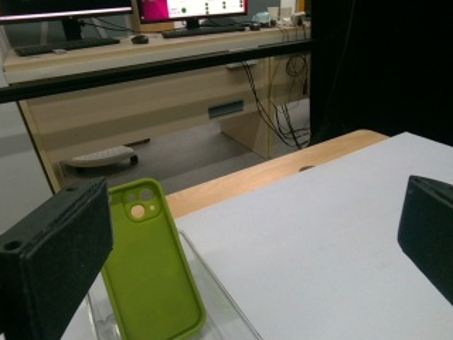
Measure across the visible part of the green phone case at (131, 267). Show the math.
Actual span: about 7.5 cm
Edge pixels: (103, 277), (183, 251)
Span in pixels = sqrt((183 - 103)^2 + (277 - 251)^2) = 84 px
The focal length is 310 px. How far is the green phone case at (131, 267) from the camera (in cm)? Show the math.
Depth = focal length * actual span / span in pixels = 310 * 7.5 / 84 = 27.7 cm
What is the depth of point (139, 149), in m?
2.20
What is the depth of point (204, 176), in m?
1.81
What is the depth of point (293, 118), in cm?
207.0
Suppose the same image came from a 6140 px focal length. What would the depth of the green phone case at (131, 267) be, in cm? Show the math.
Depth = focal length * actual span / span in pixels = 6140 * 7.5 / 84 = 548.2 cm
